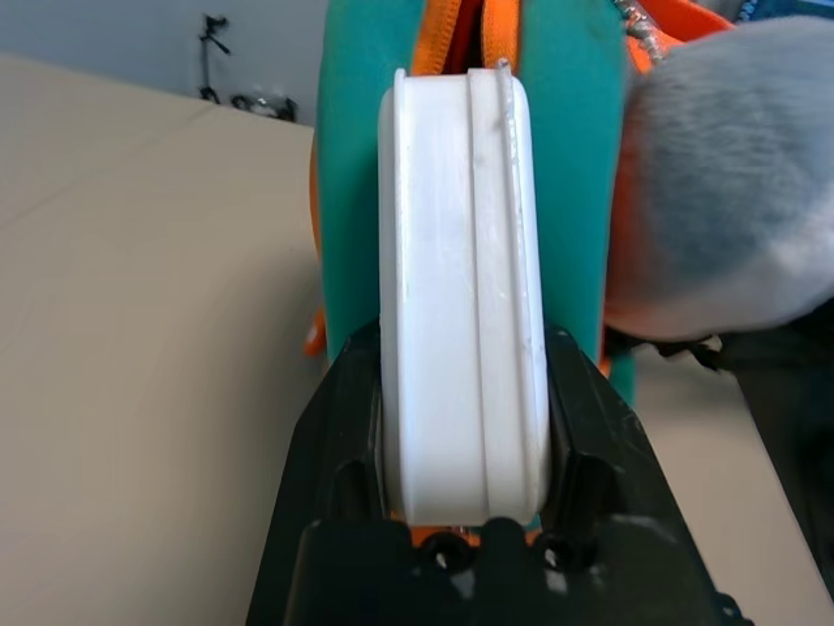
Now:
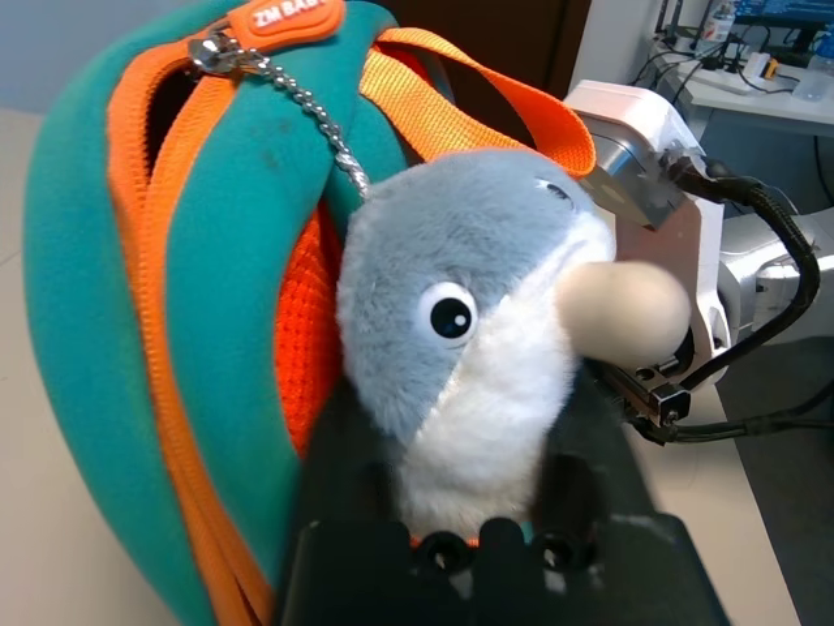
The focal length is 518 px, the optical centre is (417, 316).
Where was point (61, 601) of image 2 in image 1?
[173, 480]
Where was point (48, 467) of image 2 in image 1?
[141, 371]
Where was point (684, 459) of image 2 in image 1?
[708, 412]
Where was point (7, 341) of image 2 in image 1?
[84, 261]
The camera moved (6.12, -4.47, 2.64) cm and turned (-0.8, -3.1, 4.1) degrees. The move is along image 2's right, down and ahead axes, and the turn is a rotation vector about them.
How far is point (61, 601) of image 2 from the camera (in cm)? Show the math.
Same point in image 1: (173, 480)
Lens distortion: small
With the camera's turn undone = (173, 480) rotated by (0.8, 3.1, -4.1) degrees = (219, 484)
Disparity in x = 219 − 61 = 158 px
Pixels from centre = 219 − 417 = -198 px
Depth = (focal length × move right − pixels from centre × move ahead) ÷ disparity = (518 × 6.12 − (-198) × 2.64) ÷ 158 = (3170.16 − (-522.72)) ÷ 158 = 3692.88 ÷ 158 = 23.4 cm
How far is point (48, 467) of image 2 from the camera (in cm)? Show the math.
Same point in image 1: (141, 371)
Lens distortion: small
With the camera's turn undone = (141, 371) rotated by (0.8, 3.1, -4.1) degrees = (181, 380)
Disparity in x = 181 − 48 = 133 px
Pixels from centre = 181 − 417 = -236 px
Depth = (focal length × move right − pixels from centre × move ahead) ÷ disparity = (518 × 6.12 − (-236) × 2.64) ÷ 133 = (3170.16 − (-623.04)) ÷ 133 = 3793.2 ÷ 133 = 28.5 cm
